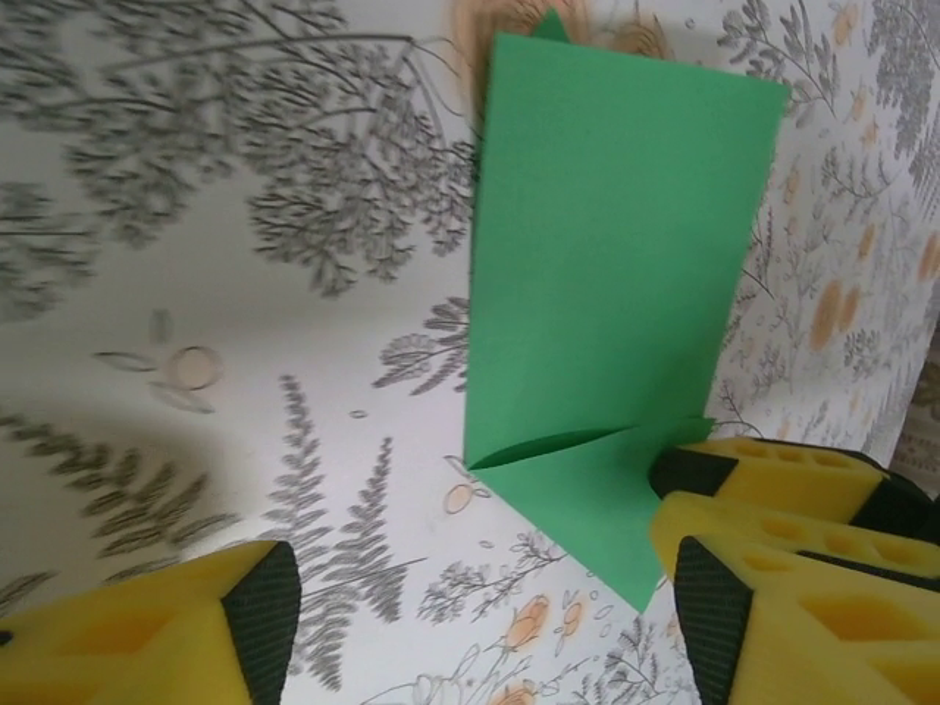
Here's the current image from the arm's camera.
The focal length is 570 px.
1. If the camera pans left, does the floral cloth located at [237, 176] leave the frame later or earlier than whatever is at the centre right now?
later
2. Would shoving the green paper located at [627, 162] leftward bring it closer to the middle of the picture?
yes
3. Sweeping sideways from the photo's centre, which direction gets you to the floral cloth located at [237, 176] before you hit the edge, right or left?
left
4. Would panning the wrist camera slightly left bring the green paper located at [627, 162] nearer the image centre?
no
